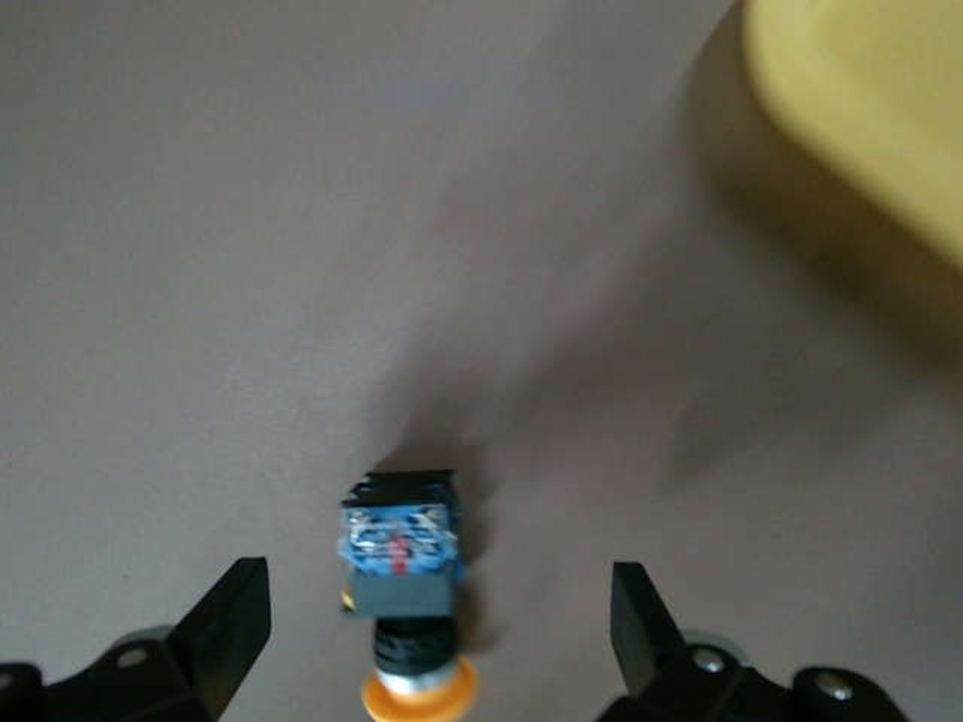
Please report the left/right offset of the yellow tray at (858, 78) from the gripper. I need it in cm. 11.9 cm right, more or less.
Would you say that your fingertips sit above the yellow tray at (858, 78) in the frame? No.
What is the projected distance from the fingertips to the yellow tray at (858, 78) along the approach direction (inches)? Still 0.8 in.
